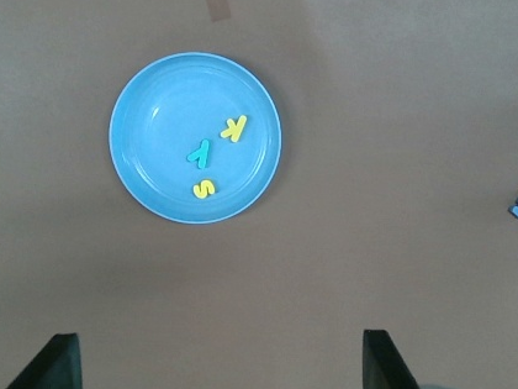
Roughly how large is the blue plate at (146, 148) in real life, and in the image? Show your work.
Real size ≈ 19.9 cm
Opposite edges: (195, 52), (195, 224)
Size in the image = 224 - 52 = 172 px
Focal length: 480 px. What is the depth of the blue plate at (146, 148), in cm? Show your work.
Distance = focal length · real size / size in the image = 480 · 19.9 / 172 = 55.5 cm
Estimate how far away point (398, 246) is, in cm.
59.1
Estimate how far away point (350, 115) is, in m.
0.57
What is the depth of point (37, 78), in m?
0.56
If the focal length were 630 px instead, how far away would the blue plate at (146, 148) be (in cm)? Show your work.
Distance = focal length · real size / size in the image = 630 · 19.9 / 172 = 72.9 cm
